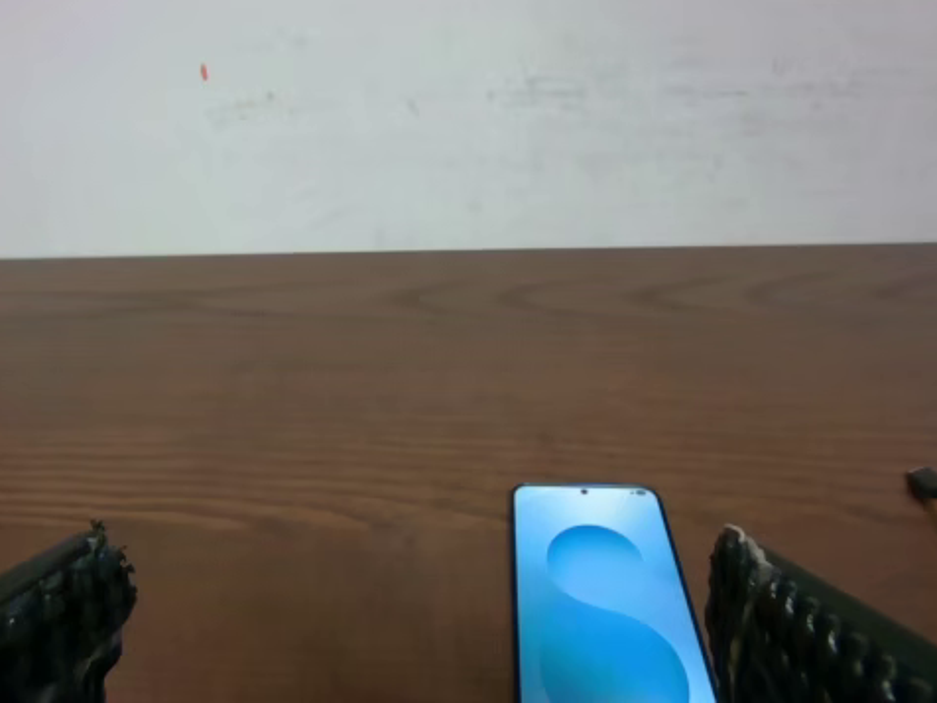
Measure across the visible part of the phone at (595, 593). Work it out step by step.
Physical span ≈ 7.5 cm
Opposite edges: (514, 593), (687, 593)
Apparent span = 687 − 514 = 173 px
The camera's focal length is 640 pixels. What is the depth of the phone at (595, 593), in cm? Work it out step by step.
Depth = focal length × physical span / apparent span = 640 × 7.5 / 173 = 27.7 cm
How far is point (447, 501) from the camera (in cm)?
33.6
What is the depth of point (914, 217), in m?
0.595
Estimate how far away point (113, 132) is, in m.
0.568
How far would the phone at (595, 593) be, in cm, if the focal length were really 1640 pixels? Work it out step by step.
Depth = focal length × physical span / apparent span = 1640 × 7.5 / 173 = 71.1 cm
